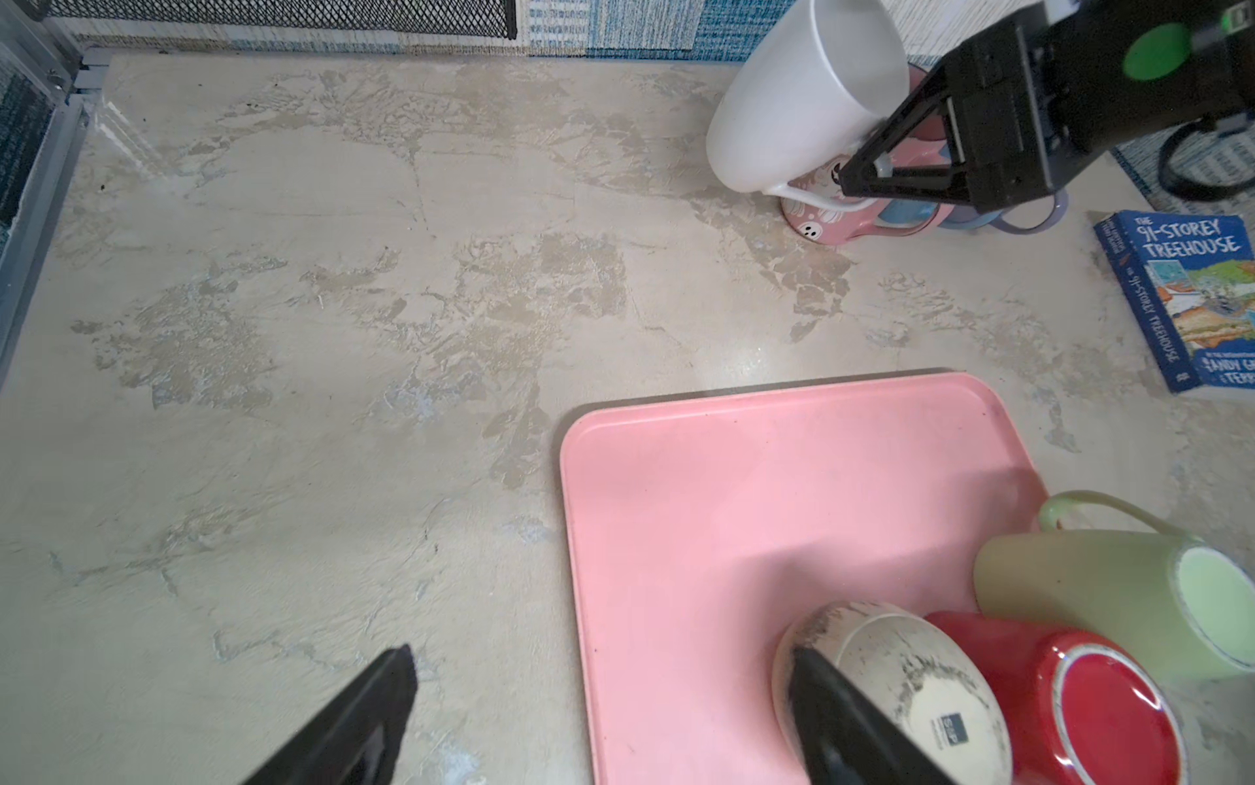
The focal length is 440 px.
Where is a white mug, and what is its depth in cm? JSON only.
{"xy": [821, 80], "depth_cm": 23.2}
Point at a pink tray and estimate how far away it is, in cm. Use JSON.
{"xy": [752, 508], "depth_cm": 31.8}
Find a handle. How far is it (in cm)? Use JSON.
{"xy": [1061, 502], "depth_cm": 32.8}
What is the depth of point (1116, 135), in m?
0.169
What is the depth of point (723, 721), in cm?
26.6
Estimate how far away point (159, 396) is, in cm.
29.3
